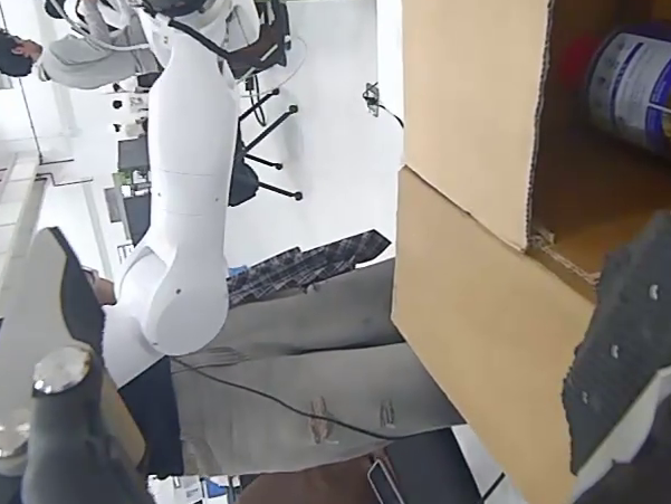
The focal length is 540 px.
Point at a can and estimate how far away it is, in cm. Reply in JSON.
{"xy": [648, 83], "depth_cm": 25.7}
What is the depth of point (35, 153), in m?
5.681
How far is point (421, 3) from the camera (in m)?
0.256
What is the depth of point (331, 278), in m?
1.053
